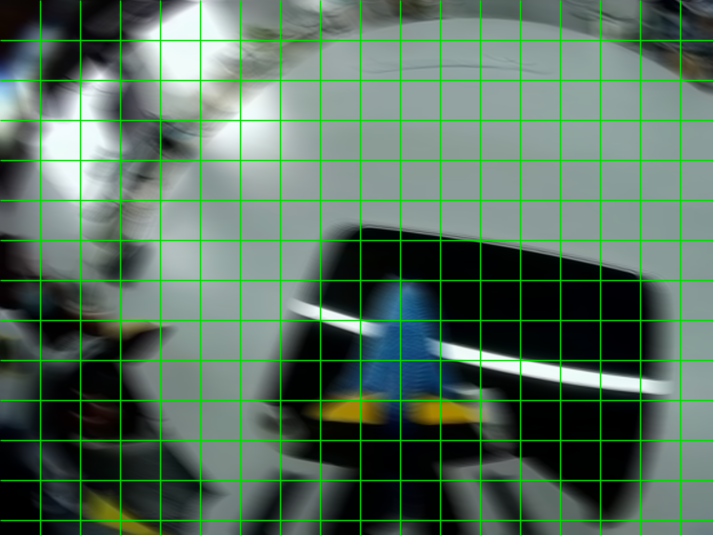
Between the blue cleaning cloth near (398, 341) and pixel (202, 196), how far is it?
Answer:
approx. 14.6 inches
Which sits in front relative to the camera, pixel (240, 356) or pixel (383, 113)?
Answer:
pixel (240, 356)
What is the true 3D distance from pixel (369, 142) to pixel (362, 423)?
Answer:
approx. 9.8 inches
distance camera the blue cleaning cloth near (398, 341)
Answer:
approx. 3.9 inches
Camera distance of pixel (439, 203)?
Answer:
approx. 7.1 inches
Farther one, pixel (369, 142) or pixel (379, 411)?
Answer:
pixel (369, 142)
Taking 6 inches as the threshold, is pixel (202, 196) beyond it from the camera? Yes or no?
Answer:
yes
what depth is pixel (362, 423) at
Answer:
approx. 3.0 inches
